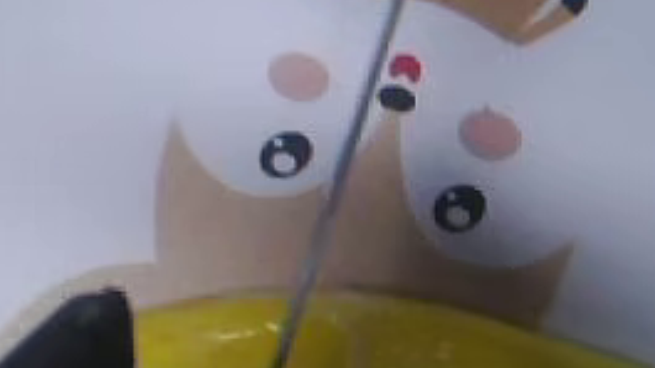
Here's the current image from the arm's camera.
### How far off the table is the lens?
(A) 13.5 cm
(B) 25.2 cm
(B)

